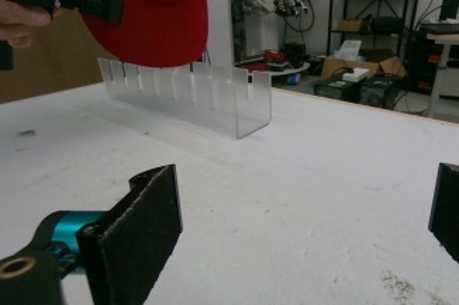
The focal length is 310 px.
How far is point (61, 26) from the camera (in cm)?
172.1
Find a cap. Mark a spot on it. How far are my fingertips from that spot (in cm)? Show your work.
Where the fingertips would meet: pixel (297, 191), depth ≈ 11.2 cm
Cap: pixel (158, 37), depth ≈ 34.8 cm
Forward = object depth − fingertip depth = 34.8 − 11.2 = 23.6 cm
Right of the fingertips ≈ -14.0 cm
Down from the fingertips ≈ -16.0 cm
Distance = √(forward² + right² + down²) = √(23.6² + (-14.0)² + (-16.0)²) = 31.8 cm
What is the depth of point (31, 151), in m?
0.34
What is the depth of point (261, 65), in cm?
300.0
